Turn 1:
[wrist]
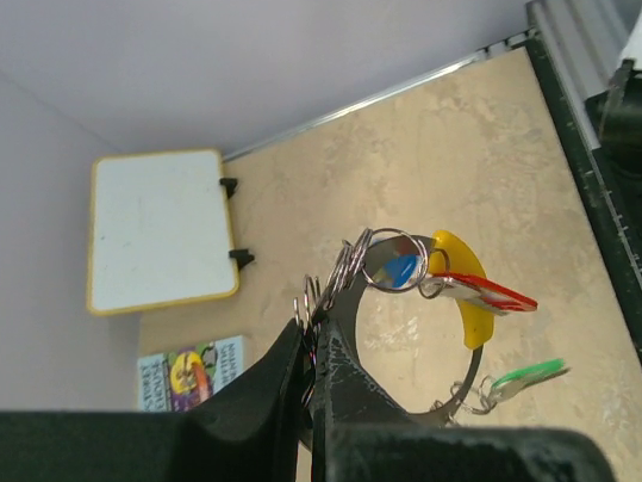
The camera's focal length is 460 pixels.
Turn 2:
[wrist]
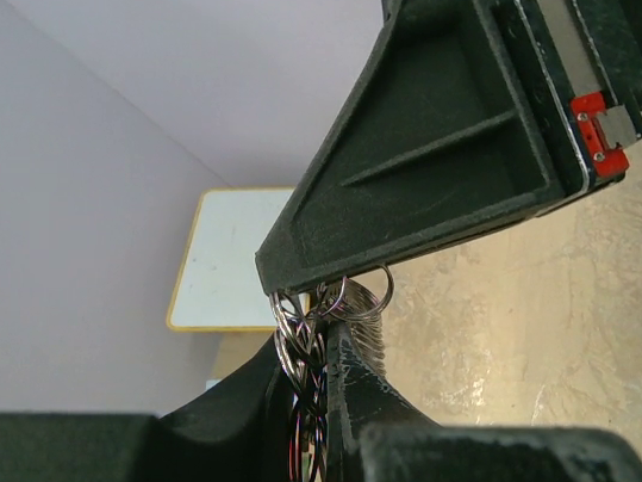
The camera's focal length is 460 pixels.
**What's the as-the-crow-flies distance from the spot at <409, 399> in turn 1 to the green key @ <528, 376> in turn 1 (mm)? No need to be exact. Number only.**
138

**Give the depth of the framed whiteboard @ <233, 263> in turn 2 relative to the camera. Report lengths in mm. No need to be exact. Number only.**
758

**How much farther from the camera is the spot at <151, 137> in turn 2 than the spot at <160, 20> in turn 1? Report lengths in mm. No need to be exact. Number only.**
178

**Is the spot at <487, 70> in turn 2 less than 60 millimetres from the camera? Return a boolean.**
False

